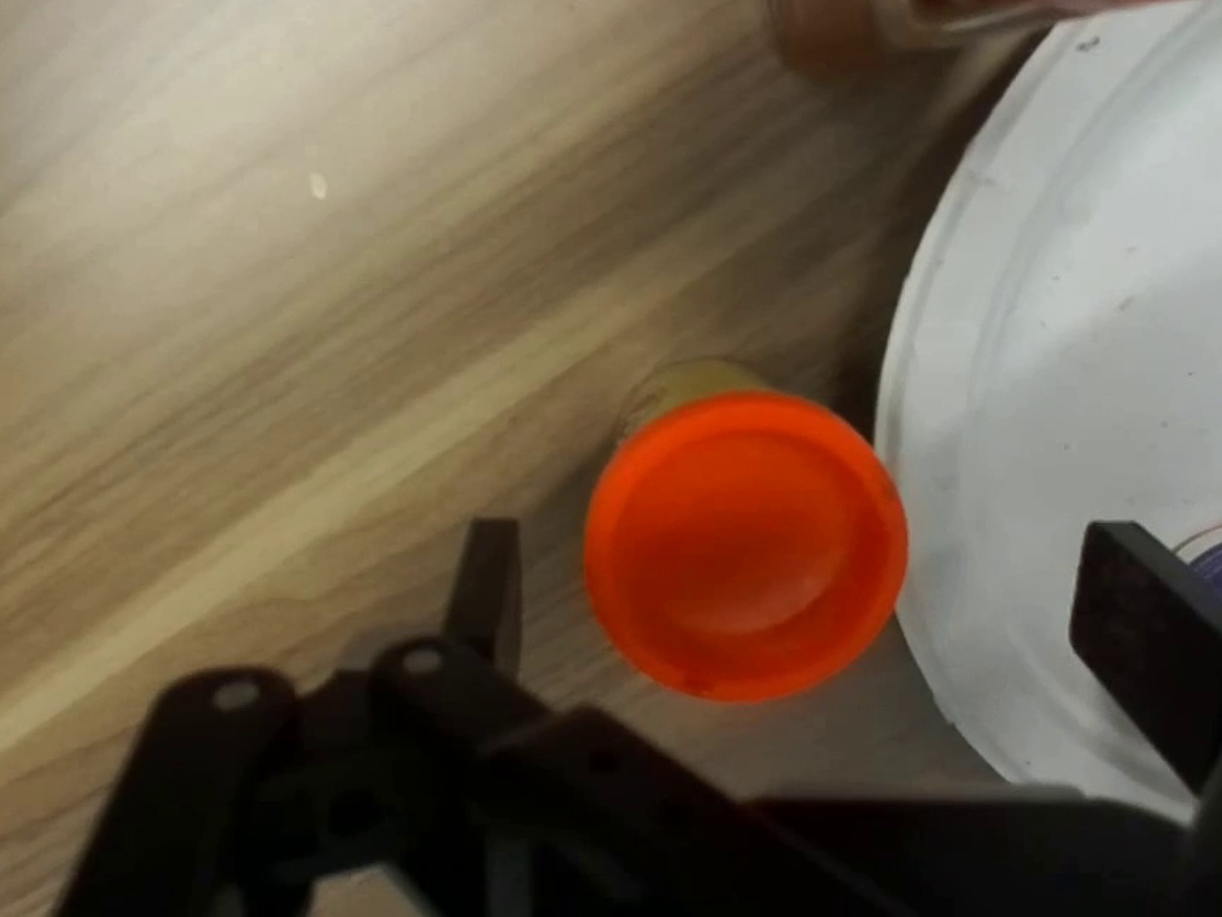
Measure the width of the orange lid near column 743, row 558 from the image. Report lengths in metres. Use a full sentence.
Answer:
The width across the orange lid near column 743, row 558 works out to 0.050 m.
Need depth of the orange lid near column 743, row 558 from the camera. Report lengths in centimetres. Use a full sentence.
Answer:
Along the camera's viewing axis, the orange lid near column 743, row 558 is 16.6 cm out.
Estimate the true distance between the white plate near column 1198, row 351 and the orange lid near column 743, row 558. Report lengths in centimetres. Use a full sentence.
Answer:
The vector from the white plate near column 1198, row 351 to the orange lid near column 743, row 558 has a length of 11.2 cm.
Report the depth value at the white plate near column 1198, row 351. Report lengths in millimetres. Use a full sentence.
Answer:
Looking through the camera, the white plate near column 1198, row 351 is about 210 mm away.
